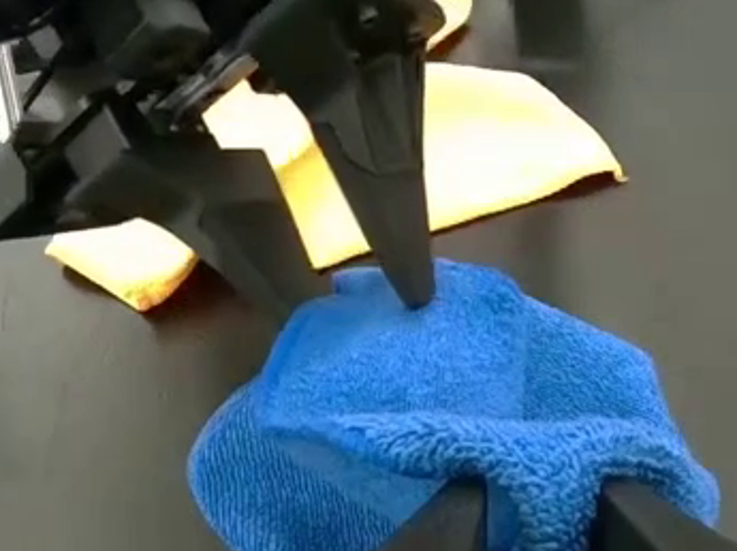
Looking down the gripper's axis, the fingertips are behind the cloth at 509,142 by 24 cm.
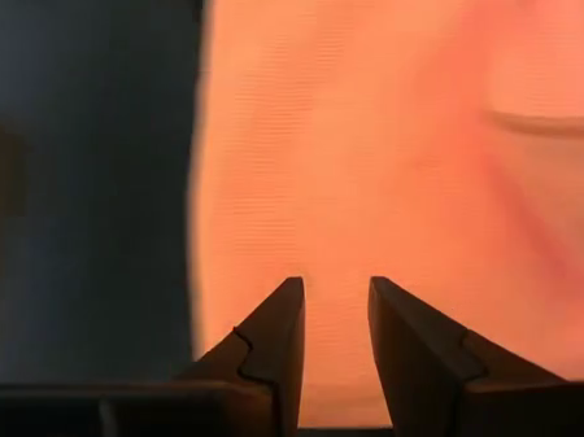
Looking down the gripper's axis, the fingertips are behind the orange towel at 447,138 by 8 cm.
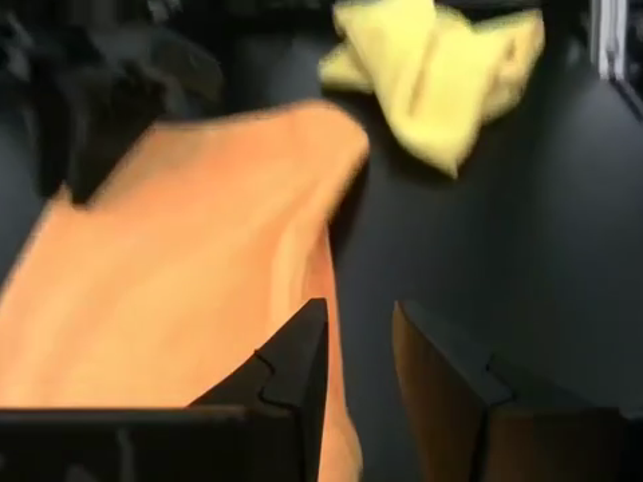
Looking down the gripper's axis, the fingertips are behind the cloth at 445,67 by 22 cm.
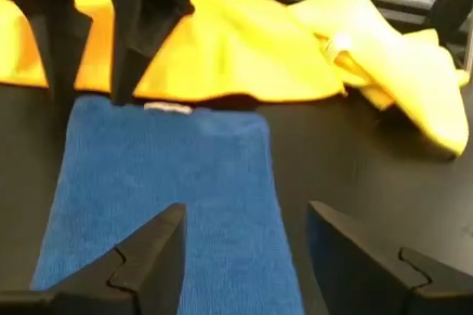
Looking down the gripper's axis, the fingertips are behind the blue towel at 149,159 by 13 cm.
